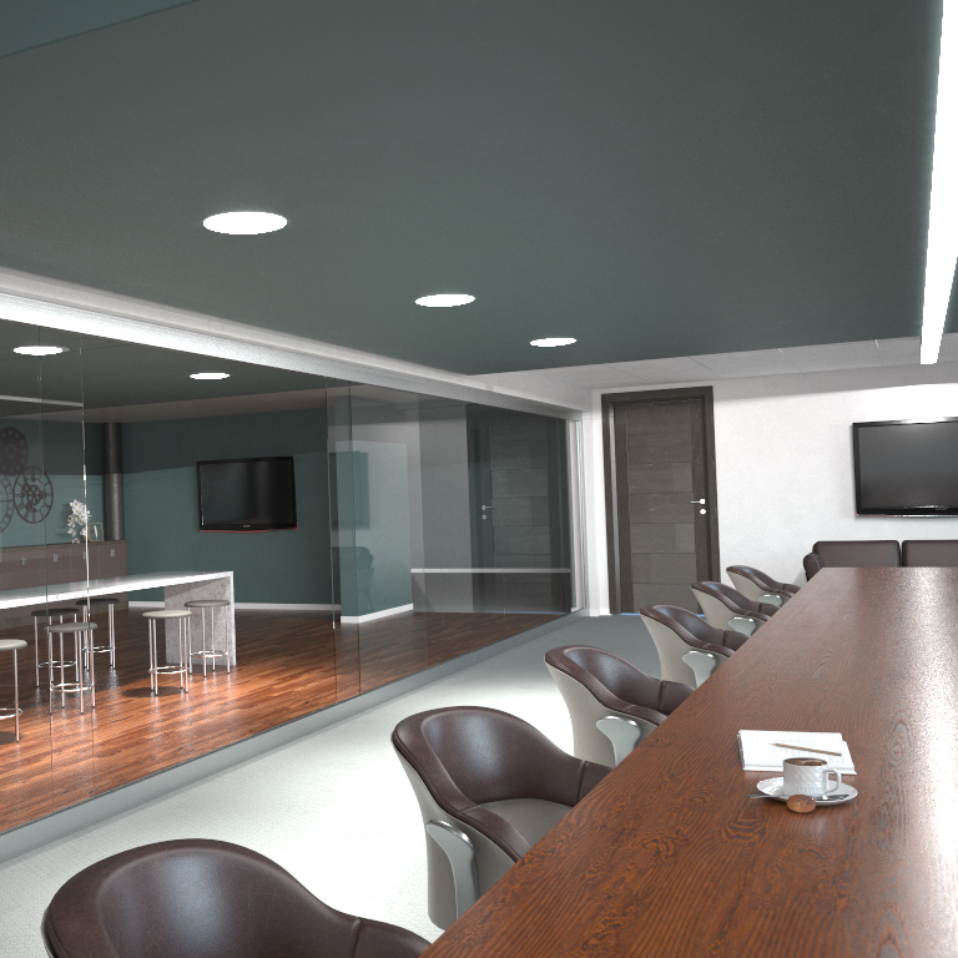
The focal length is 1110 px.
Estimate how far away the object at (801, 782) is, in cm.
174.7
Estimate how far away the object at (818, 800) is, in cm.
170.2
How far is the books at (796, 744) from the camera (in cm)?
203.0
